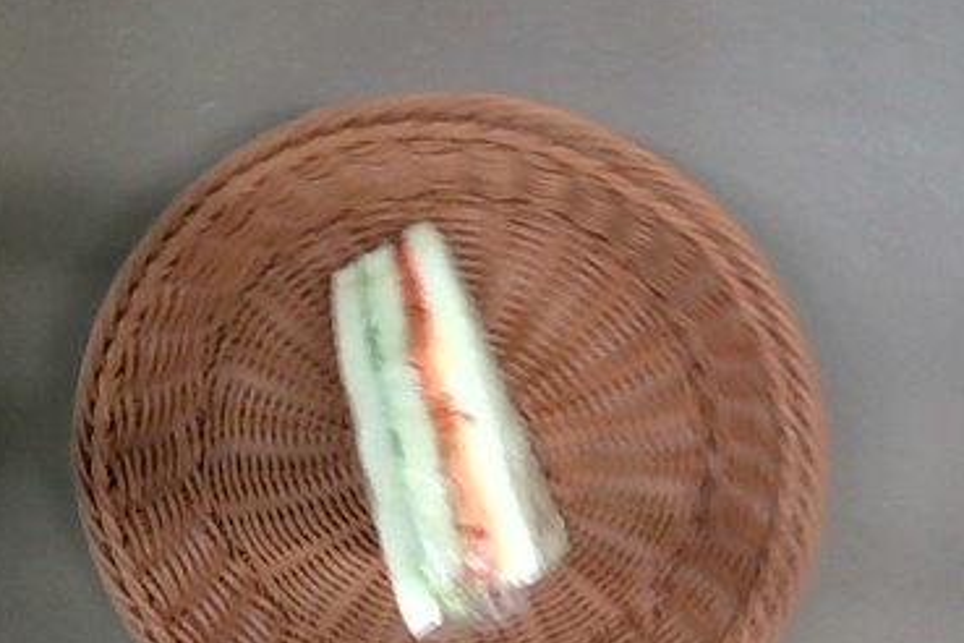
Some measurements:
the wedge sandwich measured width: 5.8 centimeters
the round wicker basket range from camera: 43.3 centimeters
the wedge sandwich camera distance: 34.7 centimeters
